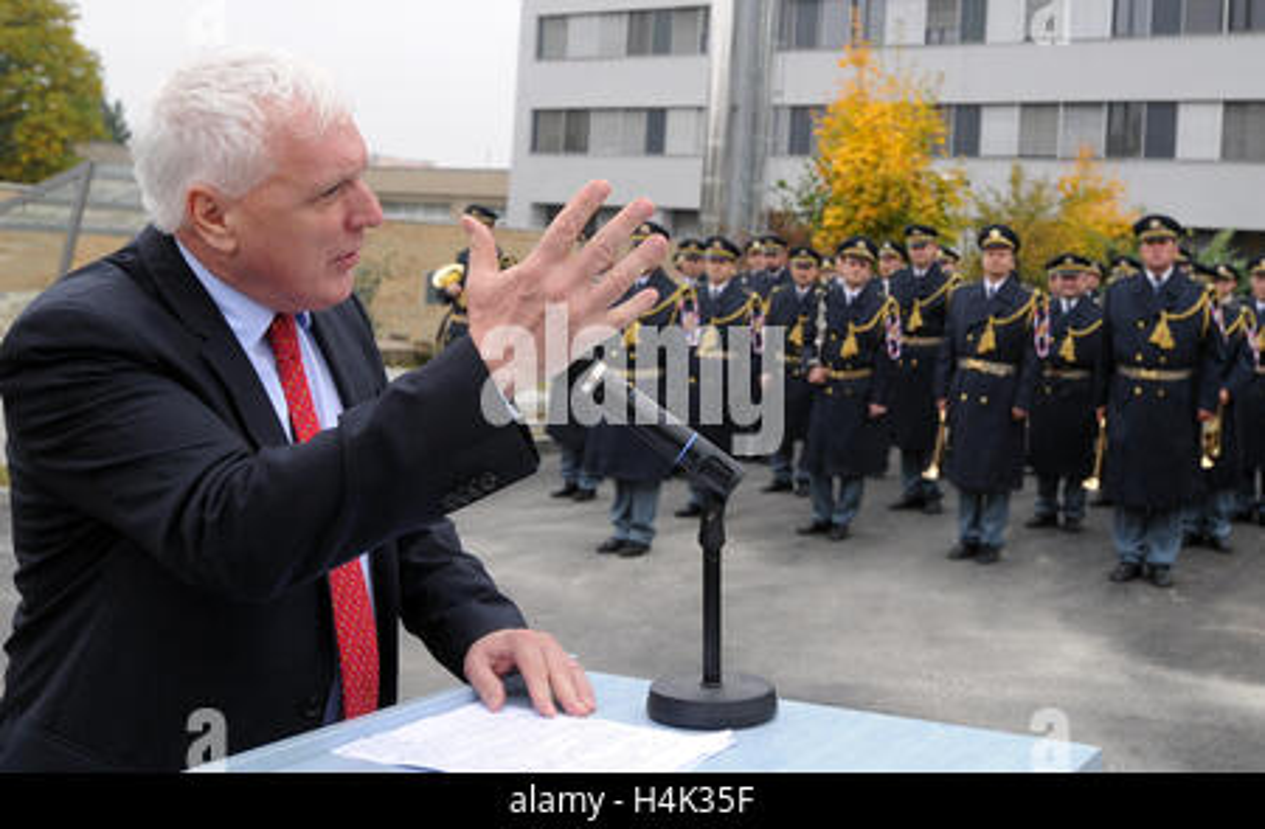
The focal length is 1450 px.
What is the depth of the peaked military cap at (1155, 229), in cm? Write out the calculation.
Opposite edges: (1132, 230), (1184, 228)
True size across the view: about 32.8 cm
Size in pixels = sqrt((1184 - 1132)^2 + (230 - 228)^2) = 52 px
Distance = focal length * true size / size in pixels = 1450 * 32.8 / 52 = 914.6 cm
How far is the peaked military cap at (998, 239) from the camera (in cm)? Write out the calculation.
Opposite edges: (976, 239), (1020, 241)
True size across the view: about 32.0 cm
Size in pixels = sqrt((1020 - 976)^2 + (241 - 239)^2) = 44 px
Distance = focal length * true size / size in pixels = 1450 * 32.0 / 44 = 1054.5 cm
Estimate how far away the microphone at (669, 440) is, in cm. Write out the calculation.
Opposite edges: (578, 379), (733, 492)
True size across the view: about 23.5 cm
Size in pixels = sqrt((733 - 578)^2 + (492 - 379)^2) = 192 px
Distance = focal length * true size / size in pixels = 1450 * 23.5 / 192 = 177.5 cm
